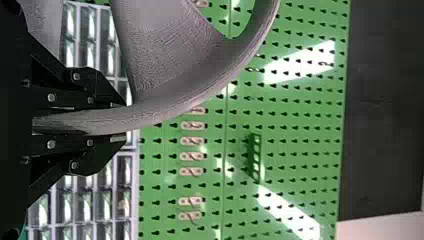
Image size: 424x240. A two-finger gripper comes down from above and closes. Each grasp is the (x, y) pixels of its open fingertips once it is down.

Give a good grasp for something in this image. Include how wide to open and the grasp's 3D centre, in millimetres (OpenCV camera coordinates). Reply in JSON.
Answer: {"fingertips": [[104, 222], [107, 187]], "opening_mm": 83, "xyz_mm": [-246, 191, 491]}

